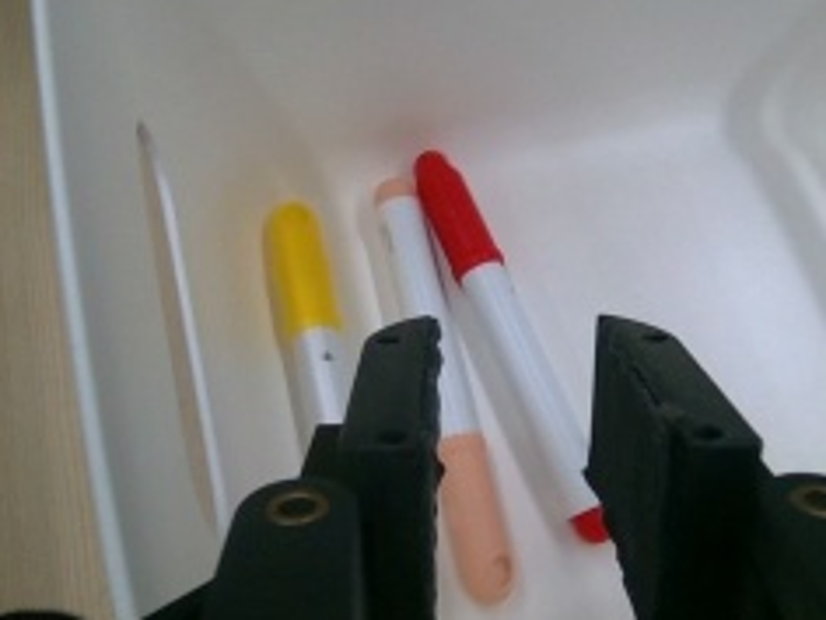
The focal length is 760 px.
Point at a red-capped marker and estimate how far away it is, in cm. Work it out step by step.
Position in the image: (456, 222)
Endpoints: (427, 151), (602, 541)
Size in pixels = √((602 − 427)² + (541 − 151)²) = 427 px
Real size ≈ 13.7 cm
Depth = focal length × real size ÷ size in pixels = 760 × 13.7 ÷ 427 = 24.4 cm
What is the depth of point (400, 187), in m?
0.254
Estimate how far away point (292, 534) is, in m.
0.064
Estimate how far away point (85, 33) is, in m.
0.122
